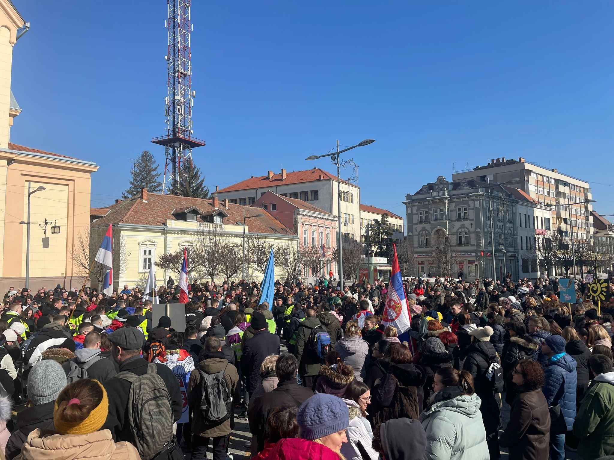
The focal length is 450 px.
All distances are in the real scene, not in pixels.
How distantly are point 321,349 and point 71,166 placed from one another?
3209cm

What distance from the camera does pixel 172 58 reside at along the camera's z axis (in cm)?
6097

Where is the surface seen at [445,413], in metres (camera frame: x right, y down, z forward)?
(1.13, 1.50, 3.65)

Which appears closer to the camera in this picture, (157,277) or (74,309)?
(74,309)

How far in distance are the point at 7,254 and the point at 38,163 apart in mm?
6675

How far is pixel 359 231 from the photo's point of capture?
7150 cm

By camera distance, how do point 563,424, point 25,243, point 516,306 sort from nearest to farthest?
1. point 563,424
2. point 516,306
3. point 25,243

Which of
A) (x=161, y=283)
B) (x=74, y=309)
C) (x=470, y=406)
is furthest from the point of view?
(x=161, y=283)

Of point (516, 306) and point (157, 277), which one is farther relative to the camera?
point (157, 277)

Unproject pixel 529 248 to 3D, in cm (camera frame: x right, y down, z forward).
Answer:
(3527, 288, 7081)

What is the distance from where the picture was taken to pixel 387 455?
3.30m

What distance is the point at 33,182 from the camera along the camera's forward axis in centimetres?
3141

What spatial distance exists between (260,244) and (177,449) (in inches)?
1650

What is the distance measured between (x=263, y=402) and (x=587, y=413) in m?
3.10

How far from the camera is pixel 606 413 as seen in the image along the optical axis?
13.8 ft

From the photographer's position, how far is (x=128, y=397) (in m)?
3.85

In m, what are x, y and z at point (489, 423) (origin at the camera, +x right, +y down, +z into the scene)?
(2.21, 2.35, 5.41)

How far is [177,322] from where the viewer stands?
8.64m

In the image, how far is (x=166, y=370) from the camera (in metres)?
4.43

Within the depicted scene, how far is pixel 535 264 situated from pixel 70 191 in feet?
220

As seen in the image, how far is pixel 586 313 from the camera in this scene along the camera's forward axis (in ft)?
29.1

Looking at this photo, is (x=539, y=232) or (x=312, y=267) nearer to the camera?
(x=312, y=267)

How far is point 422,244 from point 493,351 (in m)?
62.2
